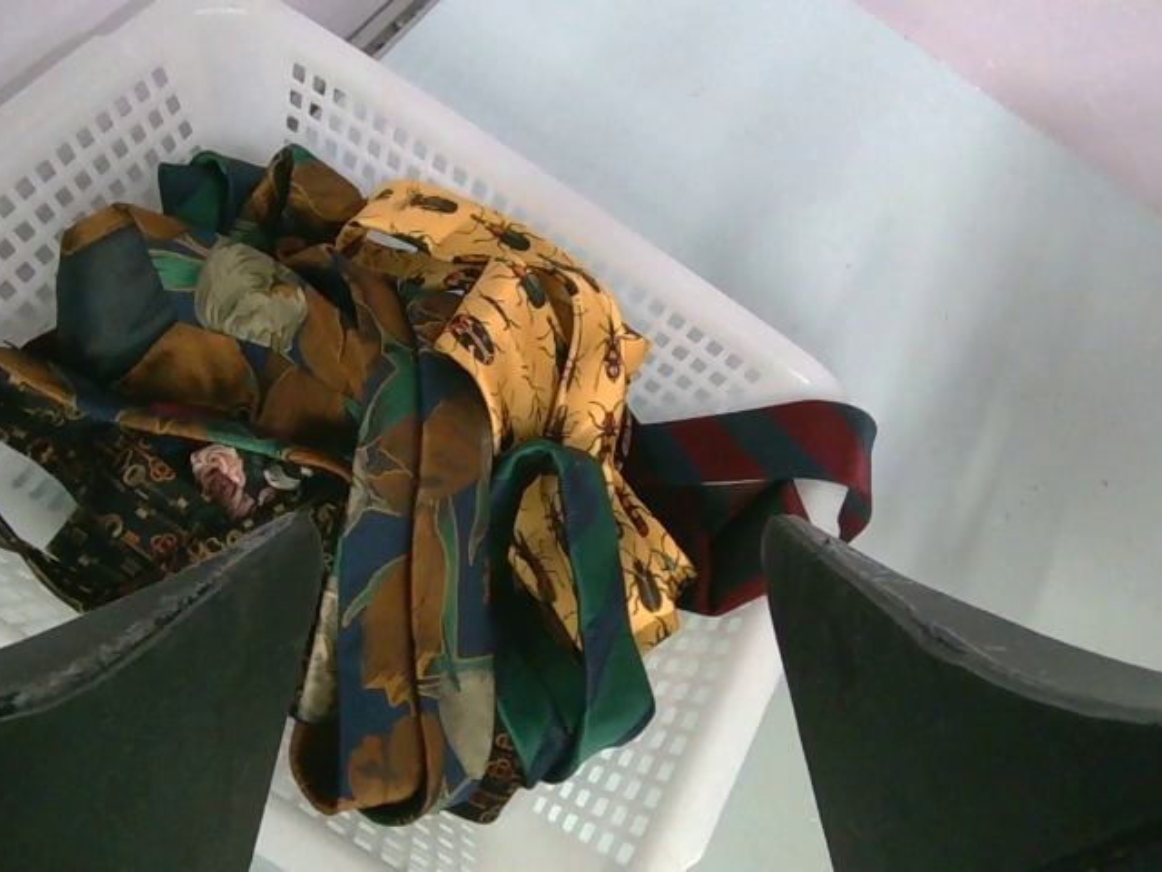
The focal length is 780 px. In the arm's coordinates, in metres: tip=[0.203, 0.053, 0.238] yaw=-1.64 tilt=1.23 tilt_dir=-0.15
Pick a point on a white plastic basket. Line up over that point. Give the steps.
White plastic basket: pixel (211, 73)
Going straight down, the gripper lands at: (448, 617)
Offset right in the image ~ -0.111 m
Offset up in the image ~ 0.226 m
Image right, in the arm's axes = (cos(yaw), sin(yaw)) = (cos(-1.64), sin(-1.64)) = (-0.069, -0.998)
Image up, in the arm's axes = (-sin(yaw), cos(yaw)) = (0.998, -0.069)
Move = offset right * image right + offset up * image up = -0.111 * (-0.069, -0.998) + 0.226 * (0.998, -0.069) = (0.233, 0.095) m
Goal = tip + move = (0.203, 0.053) + (0.233, 0.095) = (0.436, 0.148) m
Length of the move = sqrt(0.233**2 + 0.095**2) = 0.252 m
Lined up already (within 0.02 m)? 0.252 >= 0.02, so no
